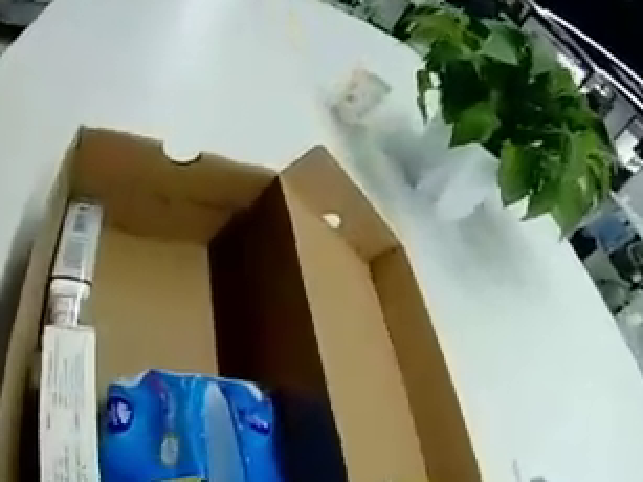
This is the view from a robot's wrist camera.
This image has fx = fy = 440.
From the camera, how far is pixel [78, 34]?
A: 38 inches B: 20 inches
B
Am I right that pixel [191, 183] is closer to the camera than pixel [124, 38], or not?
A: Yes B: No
A
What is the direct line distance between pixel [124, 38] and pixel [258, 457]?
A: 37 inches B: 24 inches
B
